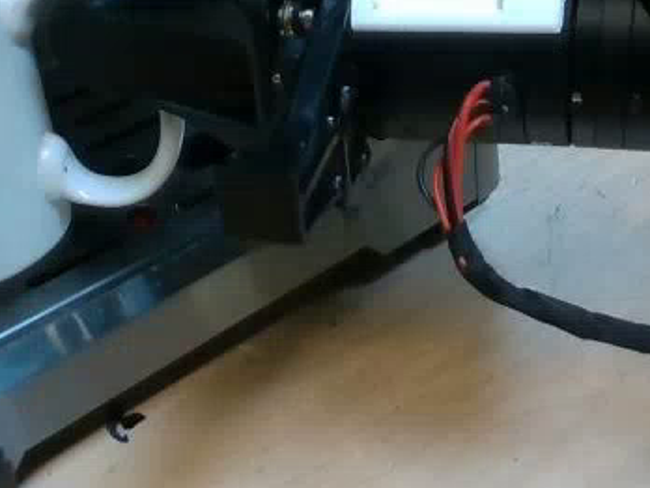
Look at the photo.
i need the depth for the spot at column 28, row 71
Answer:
Somewhere near 333 mm.
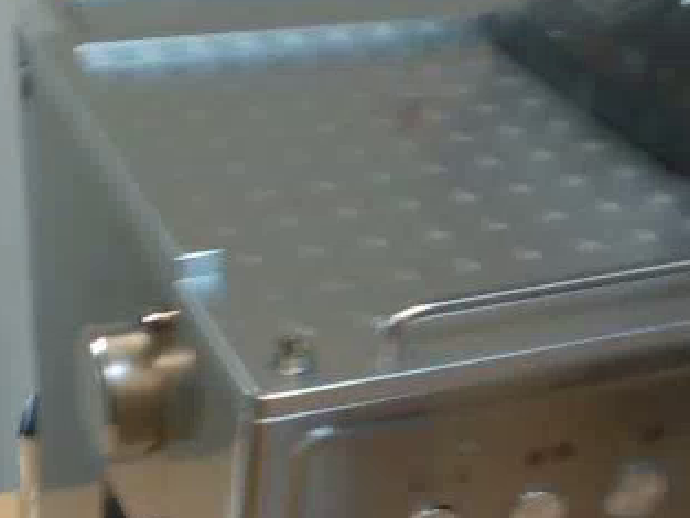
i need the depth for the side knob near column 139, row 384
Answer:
Somewhere near 349 mm.
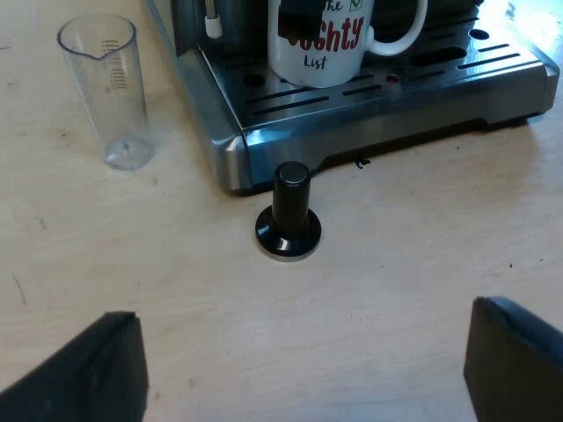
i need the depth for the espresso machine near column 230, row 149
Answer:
Somewhere near 391 mm.
